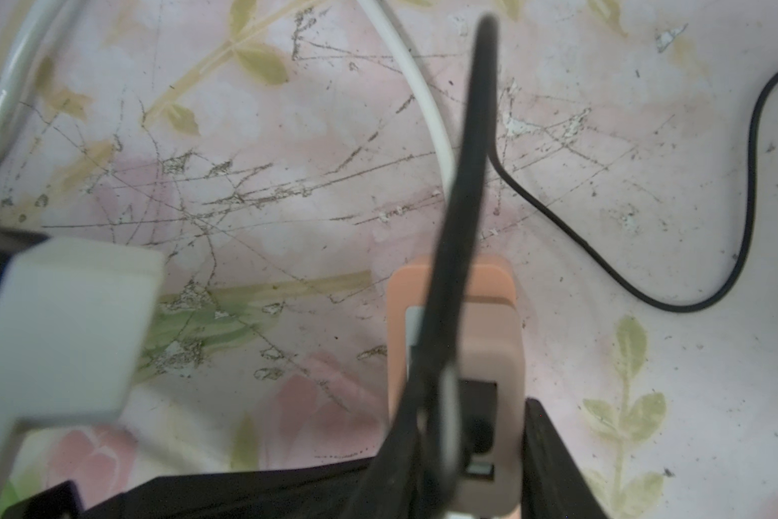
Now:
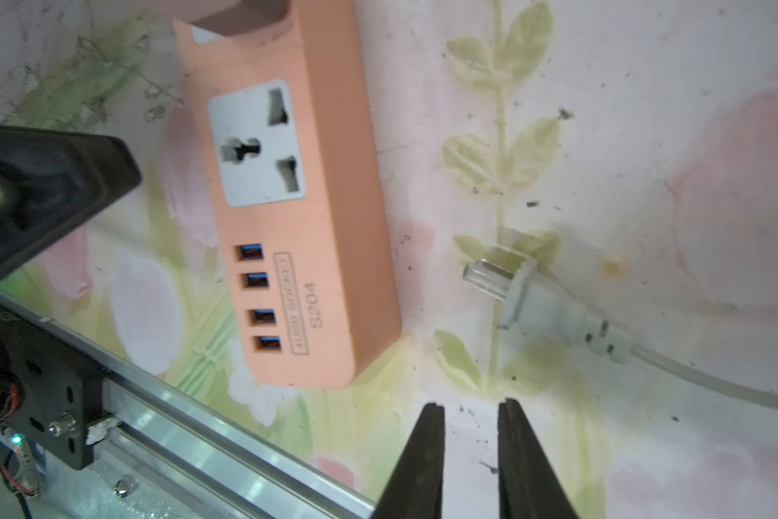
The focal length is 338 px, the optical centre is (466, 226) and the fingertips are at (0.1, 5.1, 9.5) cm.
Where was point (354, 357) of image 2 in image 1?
out of view
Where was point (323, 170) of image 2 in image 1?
out of view
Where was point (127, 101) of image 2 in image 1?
[236, 353]
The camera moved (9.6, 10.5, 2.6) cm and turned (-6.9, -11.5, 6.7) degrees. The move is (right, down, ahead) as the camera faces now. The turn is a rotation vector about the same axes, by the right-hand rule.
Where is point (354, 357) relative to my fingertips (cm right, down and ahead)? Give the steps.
Same point in image 1: out of view, so can't triangulate
Depth ≈ 11.2 cm
Right of the camera ≈ -3.7 cm
Down from the camera ≈ 4.0 cm
From the fingertips = (right, down, depth) - fingertips = (-3.7, 4.0, 11.2) - (0.1, 5.1, 9.5) = (-3.8, -1.1, 1.7) cm
Between the fingers? no
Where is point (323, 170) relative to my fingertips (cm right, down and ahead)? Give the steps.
Same point in image 1: out of view, so can't triangulate
Depth ≈ 10.4 cm
Right of the camera = (x - centre x) · depth / focal length = (323 - 466) · 10.4 / 338 = -4.4 cm
Down from the camera = (y - centre y) · depth / focal length = (170 - 226) · 10.4 / 338 = -1.7 cm
From the fingertips = (right, down, depth) - fingertips = (-4.4, -1.7, 10.4) - (0.1, 5.1, 9.5) = (-4.5, -6.8, 0.9) cm
Between the fingers? no
